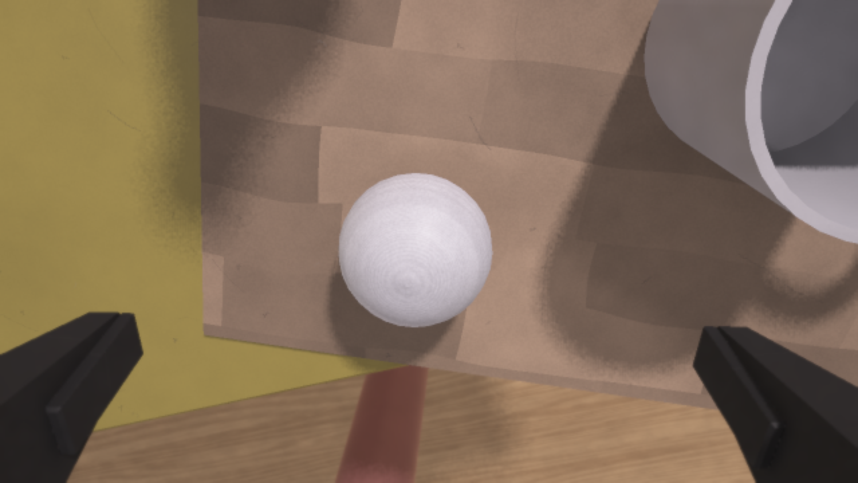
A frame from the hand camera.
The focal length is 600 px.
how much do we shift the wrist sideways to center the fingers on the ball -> Left 0.003 metres.
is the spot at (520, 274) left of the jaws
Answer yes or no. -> No.
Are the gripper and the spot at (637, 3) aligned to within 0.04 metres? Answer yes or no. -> No.
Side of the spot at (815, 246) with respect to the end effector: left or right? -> Right.
